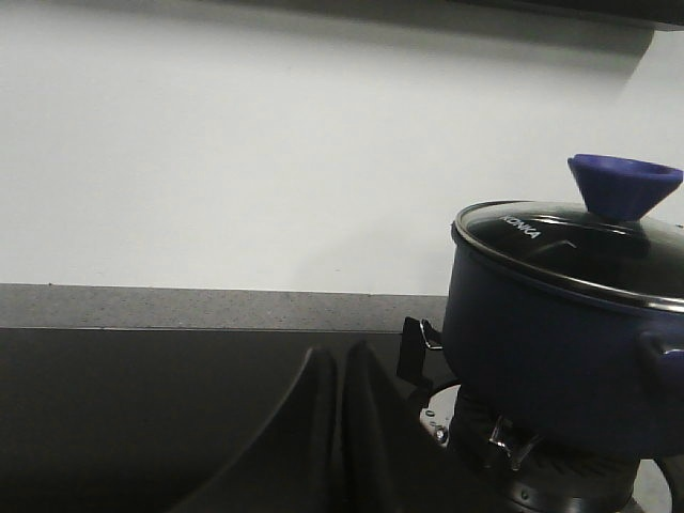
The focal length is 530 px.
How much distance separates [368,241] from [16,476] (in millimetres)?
363

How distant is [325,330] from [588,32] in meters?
0.395

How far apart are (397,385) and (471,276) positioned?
164mm

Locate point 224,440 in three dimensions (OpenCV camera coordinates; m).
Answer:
(-0.075, 0.132, 0.340)

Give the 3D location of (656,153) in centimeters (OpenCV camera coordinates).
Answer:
(34.3, -8.9, 58.1)

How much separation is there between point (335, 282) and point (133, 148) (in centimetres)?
24.4

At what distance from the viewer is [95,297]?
0.511 meters

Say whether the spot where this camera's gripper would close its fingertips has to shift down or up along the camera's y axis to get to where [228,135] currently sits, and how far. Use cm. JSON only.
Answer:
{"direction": "up", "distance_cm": 12.9}

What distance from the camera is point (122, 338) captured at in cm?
44.4

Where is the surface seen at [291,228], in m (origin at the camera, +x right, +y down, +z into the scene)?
(-0.054, -0.008, 0.547)

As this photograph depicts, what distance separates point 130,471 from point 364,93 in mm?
372

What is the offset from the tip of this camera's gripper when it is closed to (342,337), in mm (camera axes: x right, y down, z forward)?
(0, 59, 361)

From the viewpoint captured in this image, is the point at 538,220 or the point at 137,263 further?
the point at 137,263

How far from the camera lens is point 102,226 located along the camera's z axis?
1.690 feet

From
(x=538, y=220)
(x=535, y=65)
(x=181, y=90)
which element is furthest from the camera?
(x=535, y=65)

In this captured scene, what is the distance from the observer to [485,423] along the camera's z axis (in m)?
0.308

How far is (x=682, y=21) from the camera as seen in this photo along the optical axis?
1.571 ft

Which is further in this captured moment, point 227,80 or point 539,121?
point 539,121

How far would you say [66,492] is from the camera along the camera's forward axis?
0.951ft

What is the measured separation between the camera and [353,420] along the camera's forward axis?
9.1cm

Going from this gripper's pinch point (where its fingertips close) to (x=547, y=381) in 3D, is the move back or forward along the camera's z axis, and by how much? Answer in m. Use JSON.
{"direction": "forward", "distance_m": 0.135}

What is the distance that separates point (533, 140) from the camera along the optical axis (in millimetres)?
555

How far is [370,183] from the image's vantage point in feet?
1.781

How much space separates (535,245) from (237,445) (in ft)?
0.719

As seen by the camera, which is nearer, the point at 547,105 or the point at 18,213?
the point at 18,213

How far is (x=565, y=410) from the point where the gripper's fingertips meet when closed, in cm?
17.7

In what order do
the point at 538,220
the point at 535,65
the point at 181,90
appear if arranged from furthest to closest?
the point at 535,65, the point at 181,90, the point at 538,220
